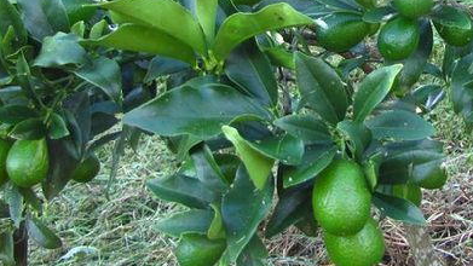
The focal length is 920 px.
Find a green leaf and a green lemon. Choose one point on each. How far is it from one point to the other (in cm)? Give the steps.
Green leaf: at (195, 110), depth ≈ 56.7 cm
Green lemon: at (341, 198), depth ≈ 54.3 cm
Difference across the image ≈ 10.4 cm
Depth difference = 56.7 - 54.3 = 2.4 cm
Straight-line distance = sqrt(difference across the image^2 + depth difference^2) = sqrt(10.4^2 + 2.4^2) = 10.7 cm
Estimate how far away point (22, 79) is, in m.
0.594
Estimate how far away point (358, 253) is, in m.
0.578
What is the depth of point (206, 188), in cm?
57.9
